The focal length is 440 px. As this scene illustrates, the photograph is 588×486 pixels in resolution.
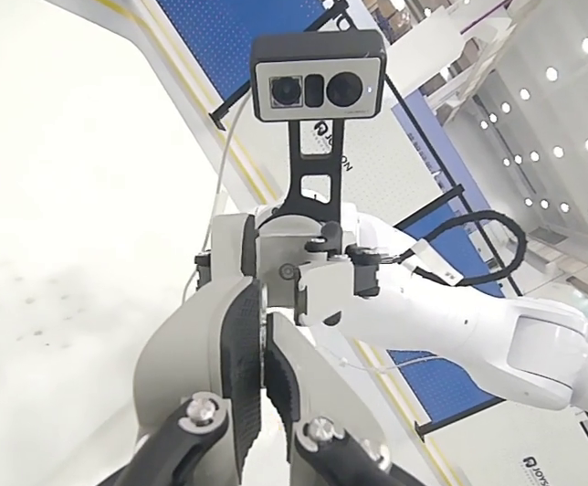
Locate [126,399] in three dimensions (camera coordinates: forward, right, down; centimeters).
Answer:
(31.8, -13.1, 12.0)

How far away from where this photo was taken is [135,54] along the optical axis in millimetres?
720

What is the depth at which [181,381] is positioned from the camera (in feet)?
0.318

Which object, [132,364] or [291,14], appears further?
[291,14]

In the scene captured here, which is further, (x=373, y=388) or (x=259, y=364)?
(x=373, y=388)

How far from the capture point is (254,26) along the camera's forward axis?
10.591ft

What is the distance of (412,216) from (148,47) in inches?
82.88

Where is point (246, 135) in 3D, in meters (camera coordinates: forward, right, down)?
(3.441, -0.356, -0.796)

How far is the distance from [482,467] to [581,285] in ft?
13.435

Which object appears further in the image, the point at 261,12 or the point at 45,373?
the point at 261,12

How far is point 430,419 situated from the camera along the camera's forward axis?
351.3 cm

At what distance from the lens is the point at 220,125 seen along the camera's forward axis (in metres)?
3.466

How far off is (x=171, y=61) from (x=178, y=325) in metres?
3.586

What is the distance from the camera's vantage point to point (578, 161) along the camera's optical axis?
260.79 inches

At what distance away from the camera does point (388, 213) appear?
3.188 metres

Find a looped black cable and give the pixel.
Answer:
(488,239)

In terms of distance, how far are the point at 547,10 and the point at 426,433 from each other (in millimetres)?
5488

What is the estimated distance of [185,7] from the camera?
10.776ft
